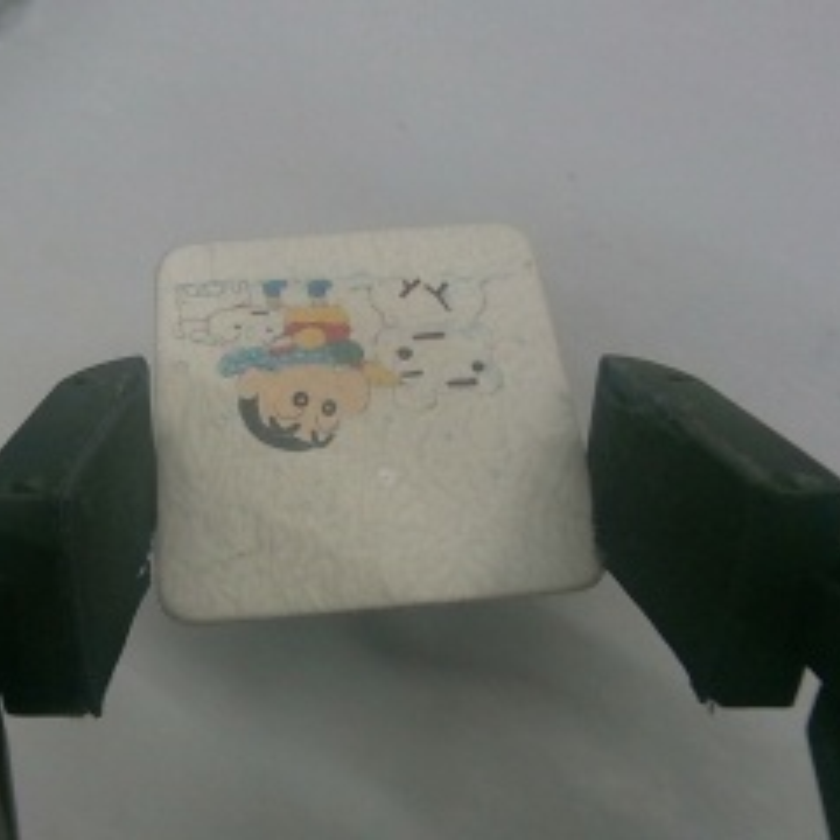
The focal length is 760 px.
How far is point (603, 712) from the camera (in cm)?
11.4
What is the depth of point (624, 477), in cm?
8.8
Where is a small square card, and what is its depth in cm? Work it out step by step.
Position in the image: (365, 439)
Edges: (350, 236), (379, 603)
Size in the image = sqrt((379 - 350)^2 + (603 - 236)^2) = 368 px
True size: about 4.8 cm
Depth = focal length * true size / size in the image = 760 * 4.8 / 368 = 9.9 cm
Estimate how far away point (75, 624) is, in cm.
7.0
